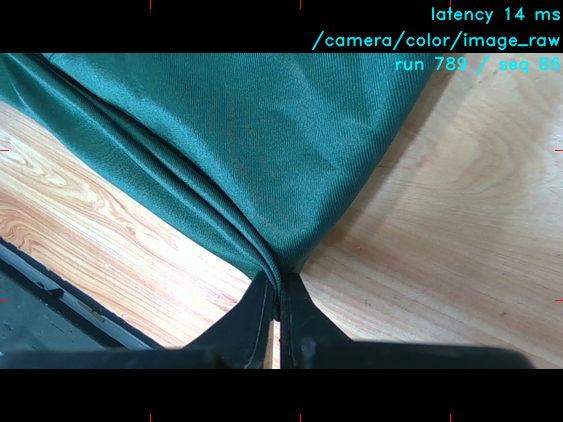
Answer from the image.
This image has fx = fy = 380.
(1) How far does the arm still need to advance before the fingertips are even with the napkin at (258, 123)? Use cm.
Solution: about 4 centimeters
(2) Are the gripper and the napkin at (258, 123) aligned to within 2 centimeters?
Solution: no
